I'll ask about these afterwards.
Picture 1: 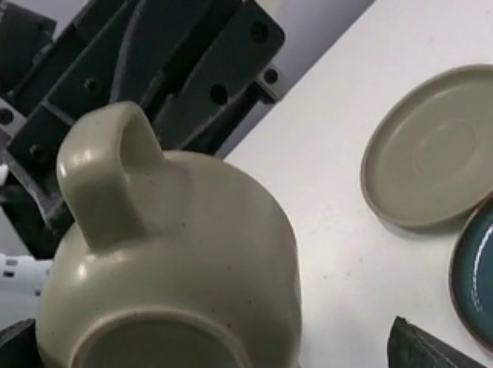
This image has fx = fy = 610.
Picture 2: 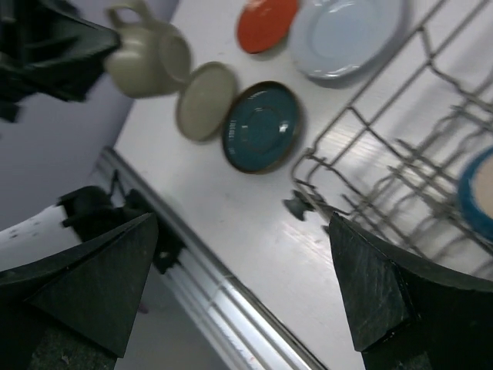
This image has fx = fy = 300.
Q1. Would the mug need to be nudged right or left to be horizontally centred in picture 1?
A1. right

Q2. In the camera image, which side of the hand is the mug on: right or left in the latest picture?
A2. left

